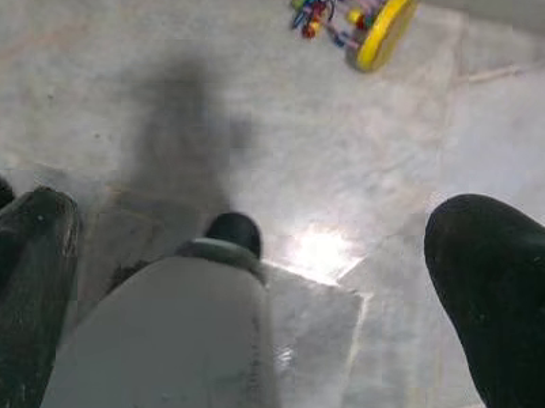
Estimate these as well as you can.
Point <488, 55> is how far from the camera?
a: 24.8 inches
b: 11.8 inches
c: 52.0 inches
d: 108.9 inches
Answer: a
Estimate the distance from the camera to point <36, 335>.
a: 2.9 inches
b: 1.5 inches
Answer: a
distance from camera to point <283, 230>?
a: 15.3 inches
b: 24.7 inches
Answer: b
What's the camera depth reading for point <491, 401>?
a: 2.1 inches
b: 3.5 inches
c: 1.3 inches
Answer: b
Point <212, 67> is how far from the camera?
a: 24.4 inches
b: 44.6 inches
Answer: a
Guess how far point <378, 212> is from the lens.
a: 24.8 inches
b: 38.8 inches
c: 60.8 inches
d: 95.3 inches
Answer: a
